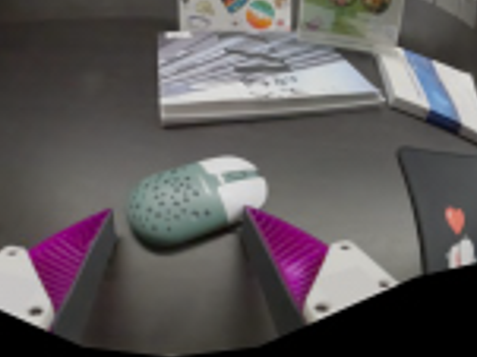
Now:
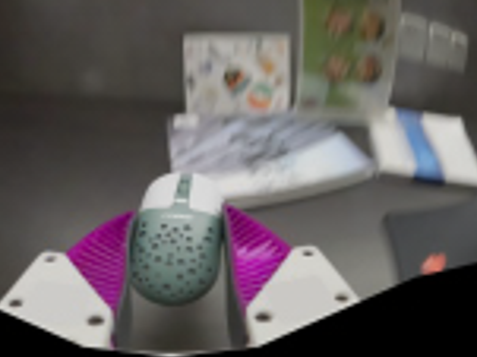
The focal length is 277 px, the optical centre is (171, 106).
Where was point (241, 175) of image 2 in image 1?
[237, 84]
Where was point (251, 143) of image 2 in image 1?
[248, 56]
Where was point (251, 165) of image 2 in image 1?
[248, 76]
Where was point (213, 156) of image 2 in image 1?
[206, 65]
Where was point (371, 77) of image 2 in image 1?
[378, 7]
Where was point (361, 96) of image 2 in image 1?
[368, 25]
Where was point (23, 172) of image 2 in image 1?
[2, 89]
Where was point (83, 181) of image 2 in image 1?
[62, 92]
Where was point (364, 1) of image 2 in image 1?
out of view
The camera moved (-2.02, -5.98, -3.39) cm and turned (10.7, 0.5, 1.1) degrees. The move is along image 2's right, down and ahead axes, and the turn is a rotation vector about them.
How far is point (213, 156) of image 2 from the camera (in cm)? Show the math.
Match in image 1: (206, 65)
Lens distortion: small
Without the rotation = (206, 65) rotated by (-10.7, -0.5, -1.1) degrees = (203, 116)
Parallax in y = 116 - 156 = -40 px
Pixels from centre = 116 - 106 = 10 px
Depth = (focal length * move down - pixels from centre * move ahead) / parallax = (277 * (-5.98) - 10 * (-3.39)) / (-40) = (-1656.46 - (-33.9)) / (-40) = -1622.56 / (-40) = 40.6 cm
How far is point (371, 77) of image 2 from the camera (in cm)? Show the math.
Match in image 1: (378, 7)
Lens distortion: too large to triangulate
Depth ~ 42.3 cm
